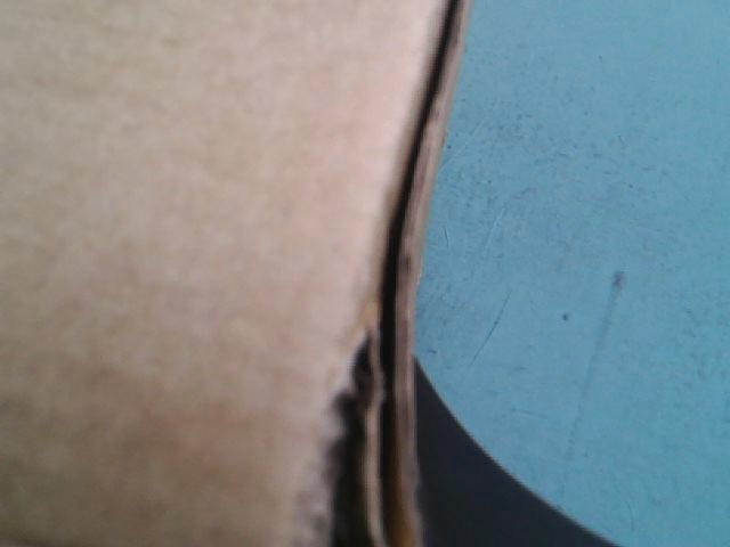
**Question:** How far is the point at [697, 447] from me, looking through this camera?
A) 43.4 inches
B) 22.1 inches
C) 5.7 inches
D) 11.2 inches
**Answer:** D

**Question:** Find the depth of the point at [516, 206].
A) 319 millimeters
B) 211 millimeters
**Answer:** A

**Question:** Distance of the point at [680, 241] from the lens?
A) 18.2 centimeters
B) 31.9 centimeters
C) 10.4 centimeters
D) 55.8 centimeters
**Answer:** B

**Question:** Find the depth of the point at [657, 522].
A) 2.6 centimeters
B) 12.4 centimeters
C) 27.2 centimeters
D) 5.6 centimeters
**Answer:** C

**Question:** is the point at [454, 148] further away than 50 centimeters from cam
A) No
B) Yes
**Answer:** A

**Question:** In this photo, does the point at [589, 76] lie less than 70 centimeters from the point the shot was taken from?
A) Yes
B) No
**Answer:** A

